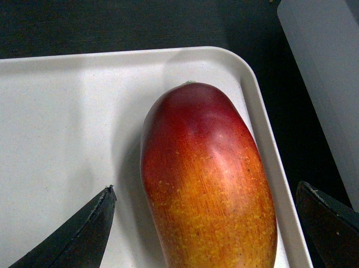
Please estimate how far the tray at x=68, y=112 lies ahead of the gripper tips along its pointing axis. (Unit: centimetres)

7.0 centimetres

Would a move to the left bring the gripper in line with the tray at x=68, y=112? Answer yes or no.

Yes

